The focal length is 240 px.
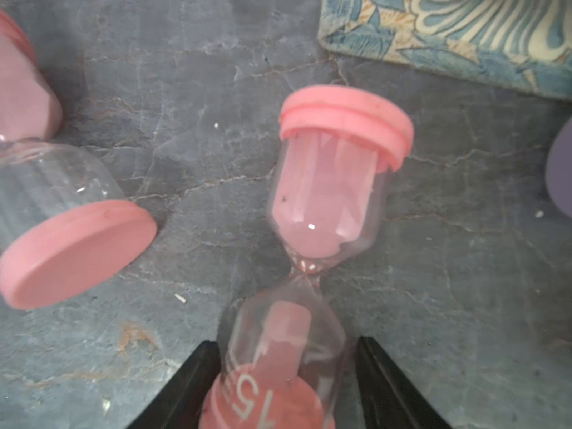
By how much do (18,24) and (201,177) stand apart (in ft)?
0.384

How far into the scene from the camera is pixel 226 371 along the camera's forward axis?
0.080 meters

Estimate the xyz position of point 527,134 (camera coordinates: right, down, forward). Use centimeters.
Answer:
(9.8, -3.0, 9.7)

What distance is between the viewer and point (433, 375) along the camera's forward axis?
0.094 m

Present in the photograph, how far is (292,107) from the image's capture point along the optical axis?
7.5cm

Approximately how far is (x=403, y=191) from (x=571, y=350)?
3.30 inches

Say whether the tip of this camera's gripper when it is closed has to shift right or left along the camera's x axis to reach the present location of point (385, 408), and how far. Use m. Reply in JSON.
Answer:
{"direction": "right", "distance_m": 0.028}

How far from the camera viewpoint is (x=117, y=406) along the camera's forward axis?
10.3 cm

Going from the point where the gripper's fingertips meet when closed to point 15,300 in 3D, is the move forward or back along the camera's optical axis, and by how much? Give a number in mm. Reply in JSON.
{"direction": "back", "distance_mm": 25}

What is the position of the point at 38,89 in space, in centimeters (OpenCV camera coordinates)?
(-9.6, -4.5, 9.3)

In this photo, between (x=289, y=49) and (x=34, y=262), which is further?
(x=289, y=49)

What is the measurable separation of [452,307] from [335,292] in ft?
0.152

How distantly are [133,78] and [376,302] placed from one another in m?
0.142

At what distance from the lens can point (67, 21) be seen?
0.115 meters

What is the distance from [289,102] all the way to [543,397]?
139mm

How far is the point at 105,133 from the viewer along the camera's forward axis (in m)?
0.110

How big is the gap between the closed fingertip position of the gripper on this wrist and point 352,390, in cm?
3.0

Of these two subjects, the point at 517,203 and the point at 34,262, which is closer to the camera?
the point at 34,262

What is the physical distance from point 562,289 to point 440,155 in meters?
0.066

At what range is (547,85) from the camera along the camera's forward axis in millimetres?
93

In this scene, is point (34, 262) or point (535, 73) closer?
point (34, 262)

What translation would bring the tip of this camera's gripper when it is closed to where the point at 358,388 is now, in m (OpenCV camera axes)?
(0.028, 0.014, 0.000)

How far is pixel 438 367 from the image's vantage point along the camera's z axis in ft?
0.309

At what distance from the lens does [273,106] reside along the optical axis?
0.105 m

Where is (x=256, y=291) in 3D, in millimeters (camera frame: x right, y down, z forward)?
(-12, 30, 101)
